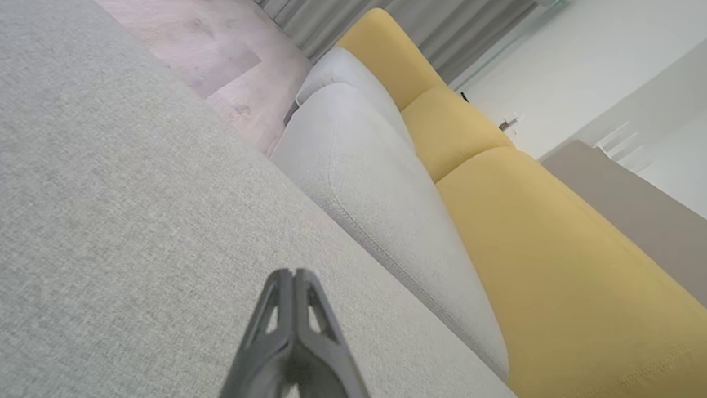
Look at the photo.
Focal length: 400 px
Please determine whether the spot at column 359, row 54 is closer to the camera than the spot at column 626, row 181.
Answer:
No
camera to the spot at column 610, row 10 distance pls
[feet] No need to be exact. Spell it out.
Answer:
Eight feet
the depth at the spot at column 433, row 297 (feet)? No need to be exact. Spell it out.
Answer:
Two feet
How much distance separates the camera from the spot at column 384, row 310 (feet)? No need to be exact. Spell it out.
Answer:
One foot
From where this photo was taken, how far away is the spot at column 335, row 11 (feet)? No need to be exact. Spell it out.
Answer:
Eleven feet
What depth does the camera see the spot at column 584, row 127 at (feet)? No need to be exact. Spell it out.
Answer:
Six feet
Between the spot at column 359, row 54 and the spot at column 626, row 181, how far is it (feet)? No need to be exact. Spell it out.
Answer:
Six feet
